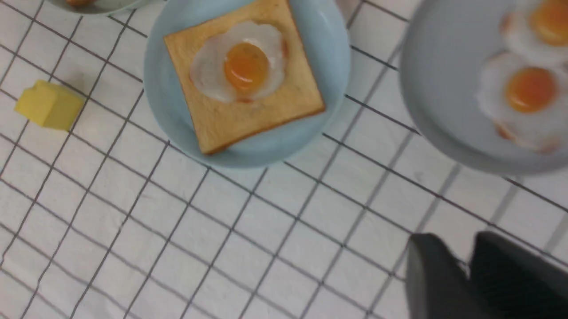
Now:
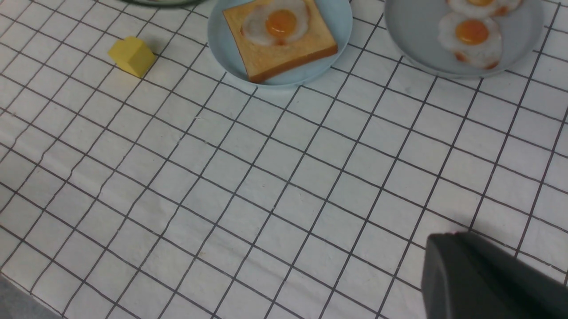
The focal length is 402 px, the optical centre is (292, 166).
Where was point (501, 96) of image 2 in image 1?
[547, 195]
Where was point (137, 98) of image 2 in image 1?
[67, 161]
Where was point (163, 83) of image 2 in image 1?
[95, 142]
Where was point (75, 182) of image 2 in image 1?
[9, 270]
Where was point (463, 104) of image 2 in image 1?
[491, 204]
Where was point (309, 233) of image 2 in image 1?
out of view
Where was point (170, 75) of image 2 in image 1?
[104, 131]
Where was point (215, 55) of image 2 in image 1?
[155, 113]
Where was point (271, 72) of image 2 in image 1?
[234, 141]
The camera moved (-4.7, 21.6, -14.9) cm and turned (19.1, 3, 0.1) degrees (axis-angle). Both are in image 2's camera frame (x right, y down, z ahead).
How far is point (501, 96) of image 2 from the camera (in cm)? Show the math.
Match in image 1: (547, 195)
Lens distortion: small
With the camera's turn undone = (547, 195) rotated by (-19.1, -3, -0.1) degrees = (538, 335)
Shift in y = 335 - 96 = 239 px
Pixels from centre = 335 - 166 = 169 px
Depth = (focal length × move down - pixels from centre × move ahead) / shift = (402 × 21.6 - 169 × (-14.9)) / 239 = (8683.2 - (-2518.1)) / 239 = 11201.3 / 239 = 46.9 cm
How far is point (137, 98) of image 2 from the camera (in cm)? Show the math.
Match in image 1: (67, 161)
Lens distortion: small
With the camera's turn undone = (67, 161) rotated by (-19.1, -3, -0.1) degrees = (25, 302)
Shift in y = 302 - 98 = 204 px
Pixels from centre = 302 - 166 = 136 px
Depth = (focal length × move down - pixels from centre × move ahead) / shift = (402 × 21.6 - 136 × (-14.9)) / 204 = (8683.2 - (-2026.4)) / 204 = 10709.6 / 204 = 52.5 cm
